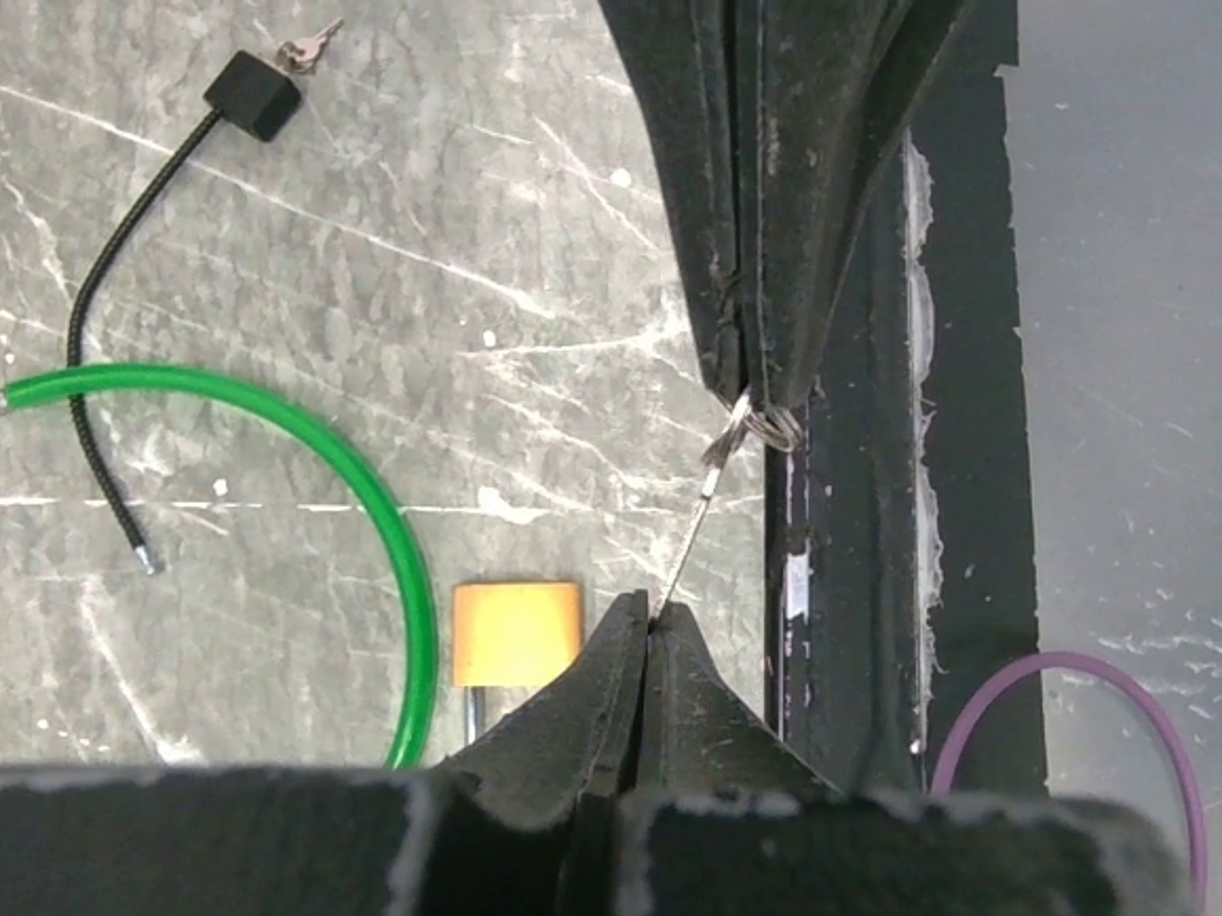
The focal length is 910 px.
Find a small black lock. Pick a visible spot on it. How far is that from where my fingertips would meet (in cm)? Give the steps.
Where the fingertips would meet: pixel (658, 619), depth: about 14.9 cm
Small black lock: pixel (245, 89), depth: about 43.9 cm
Ahead = object depth - fingertip depth = 43.9 - 14.9 = 29.0 cm
Right of the fingertips: about -21.3 cm
Down from the fingertips: about -22.3 cm
Total distance = sqrt(ahead^2 + right^2 + down^2) = sqrt(29.0^2 + (-21.3)^2 + (-22.3)^2) = 42.3 cm
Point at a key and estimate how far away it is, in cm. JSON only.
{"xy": [686, 535], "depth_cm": 42.2}
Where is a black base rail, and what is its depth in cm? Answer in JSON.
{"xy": [862, 423], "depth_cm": 44.0}
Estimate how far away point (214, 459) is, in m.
0.425
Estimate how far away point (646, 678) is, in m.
0.106
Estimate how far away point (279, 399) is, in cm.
42.1
